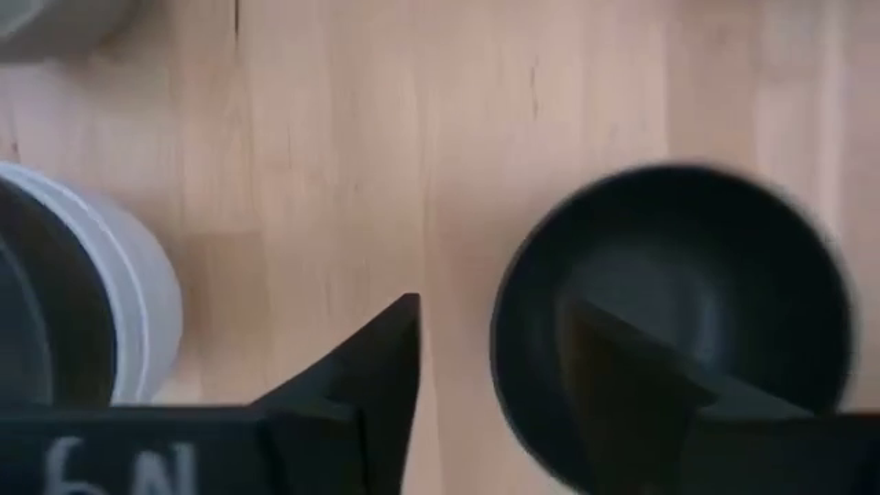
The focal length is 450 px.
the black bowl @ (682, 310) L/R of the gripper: right
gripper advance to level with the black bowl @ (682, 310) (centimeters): 12
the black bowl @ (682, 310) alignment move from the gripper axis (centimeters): 13 right, 6 down
